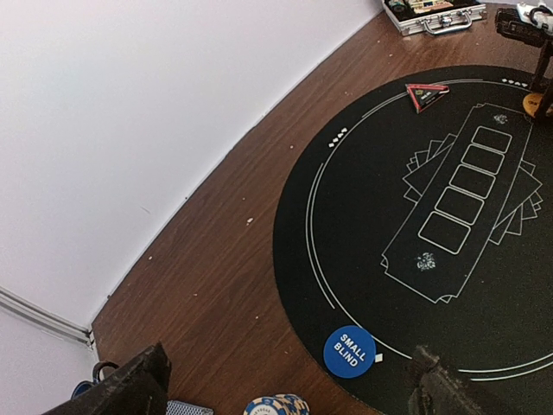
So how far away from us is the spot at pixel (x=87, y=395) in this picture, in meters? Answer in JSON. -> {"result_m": 0.056}
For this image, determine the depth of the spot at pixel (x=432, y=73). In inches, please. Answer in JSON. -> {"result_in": 15.4}
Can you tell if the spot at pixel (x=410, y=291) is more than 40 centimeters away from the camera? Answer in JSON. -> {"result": false}
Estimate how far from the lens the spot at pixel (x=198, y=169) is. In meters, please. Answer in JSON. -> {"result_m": 0.539}
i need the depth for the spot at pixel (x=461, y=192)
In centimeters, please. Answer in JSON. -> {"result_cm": 26.8}
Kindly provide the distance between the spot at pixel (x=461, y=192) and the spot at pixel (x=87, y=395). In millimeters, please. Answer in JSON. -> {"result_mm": 329}
